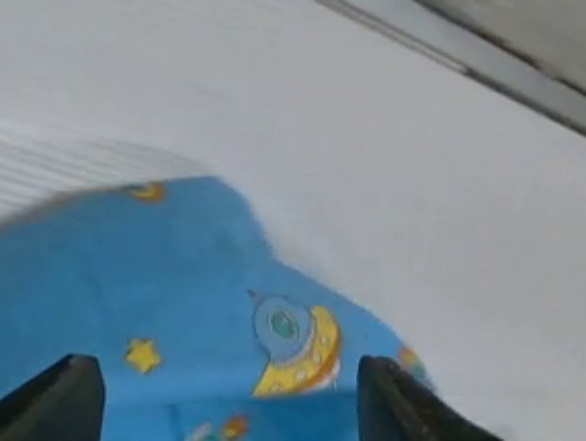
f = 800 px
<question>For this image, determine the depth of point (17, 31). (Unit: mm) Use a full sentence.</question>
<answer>The depth of point (17, 31) is 313 mm.</answer>
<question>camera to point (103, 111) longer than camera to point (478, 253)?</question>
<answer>no</answer>
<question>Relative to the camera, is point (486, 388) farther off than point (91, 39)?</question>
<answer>yes</answer>
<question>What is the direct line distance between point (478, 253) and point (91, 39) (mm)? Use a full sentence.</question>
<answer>A string stretched from point (478, 253) to point (91, 39) would measure 266 mm.</answer>
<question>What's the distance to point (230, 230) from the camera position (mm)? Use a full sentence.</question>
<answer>Relative to the camera, point (230, 230) sits at a depth of 357 mm.</answer>
